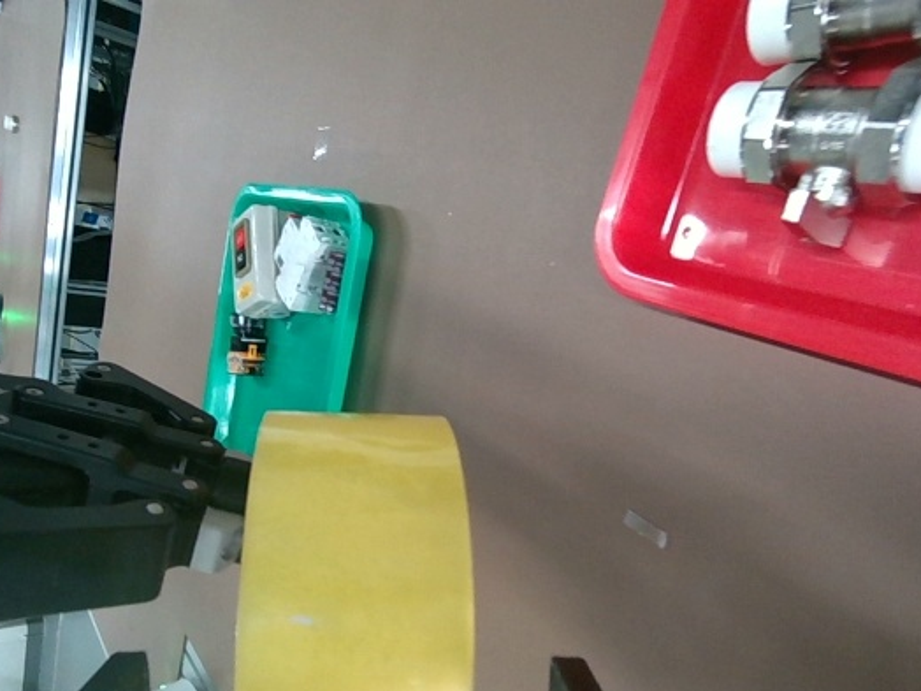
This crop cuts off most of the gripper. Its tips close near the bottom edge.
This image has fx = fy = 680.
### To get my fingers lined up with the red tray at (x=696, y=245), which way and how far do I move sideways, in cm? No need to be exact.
right 17

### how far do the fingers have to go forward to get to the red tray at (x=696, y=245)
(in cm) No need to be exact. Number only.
20

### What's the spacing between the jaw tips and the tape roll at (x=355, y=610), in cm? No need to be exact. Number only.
3

